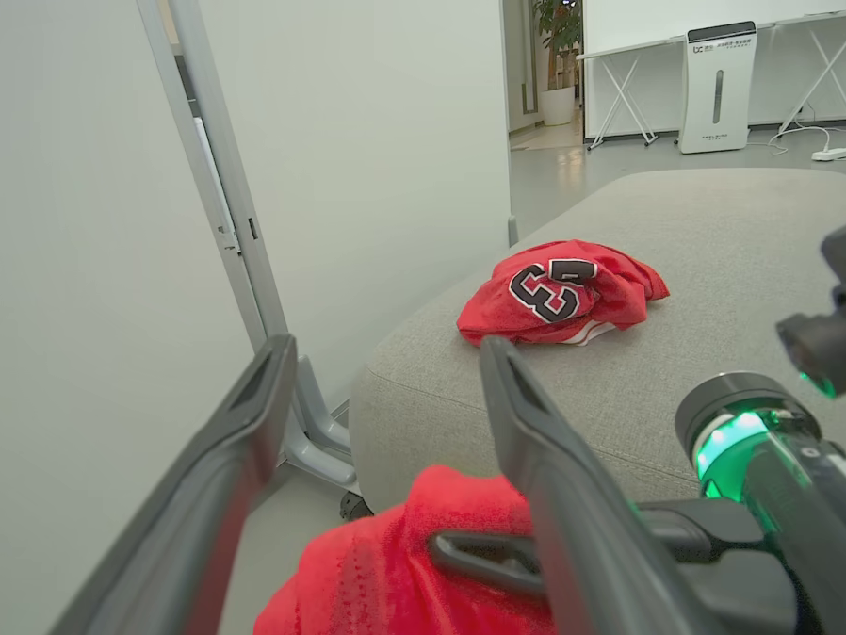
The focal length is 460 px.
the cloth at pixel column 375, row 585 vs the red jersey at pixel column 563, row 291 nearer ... cloth
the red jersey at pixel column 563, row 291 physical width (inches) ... 4.2
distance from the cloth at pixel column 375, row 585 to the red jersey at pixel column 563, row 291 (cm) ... 39.3
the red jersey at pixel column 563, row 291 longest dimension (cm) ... 20.9
